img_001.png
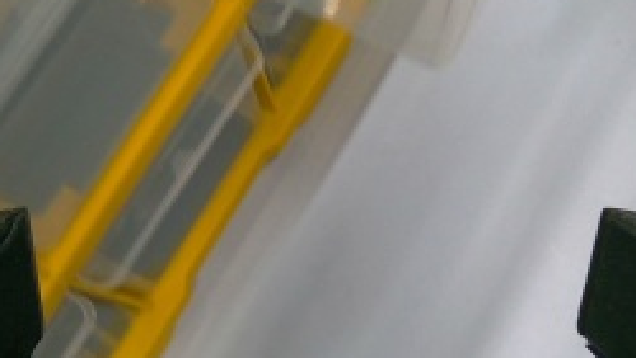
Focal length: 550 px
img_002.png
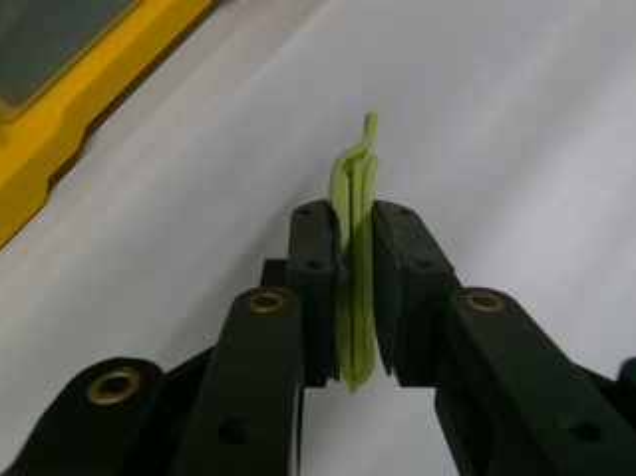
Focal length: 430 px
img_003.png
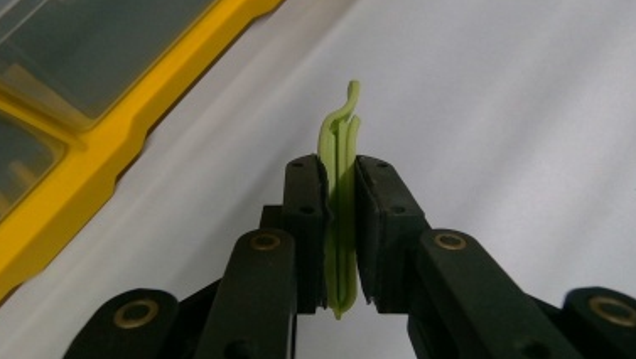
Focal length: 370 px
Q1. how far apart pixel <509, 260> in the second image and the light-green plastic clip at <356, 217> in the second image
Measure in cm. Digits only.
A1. 8.3

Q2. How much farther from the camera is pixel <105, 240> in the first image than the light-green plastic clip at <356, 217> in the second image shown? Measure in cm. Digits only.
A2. 9.6

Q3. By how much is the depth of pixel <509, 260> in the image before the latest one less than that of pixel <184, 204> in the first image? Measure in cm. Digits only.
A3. 10.5

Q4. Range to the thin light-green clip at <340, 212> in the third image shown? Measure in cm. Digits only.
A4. 10.4

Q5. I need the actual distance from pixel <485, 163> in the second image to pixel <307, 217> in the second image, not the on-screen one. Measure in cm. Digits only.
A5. 9.5

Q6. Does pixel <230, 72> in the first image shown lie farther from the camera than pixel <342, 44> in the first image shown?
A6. No.

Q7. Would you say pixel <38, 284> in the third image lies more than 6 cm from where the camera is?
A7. Yes.

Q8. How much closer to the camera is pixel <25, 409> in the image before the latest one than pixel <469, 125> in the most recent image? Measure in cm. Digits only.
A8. 2.8

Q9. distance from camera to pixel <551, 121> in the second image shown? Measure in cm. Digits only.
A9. 16.7

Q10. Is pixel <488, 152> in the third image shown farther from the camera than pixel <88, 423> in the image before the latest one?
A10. Yes.

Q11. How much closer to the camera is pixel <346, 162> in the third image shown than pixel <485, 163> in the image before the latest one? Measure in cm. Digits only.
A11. 6.3

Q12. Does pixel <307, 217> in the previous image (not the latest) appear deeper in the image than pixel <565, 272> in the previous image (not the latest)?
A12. No.

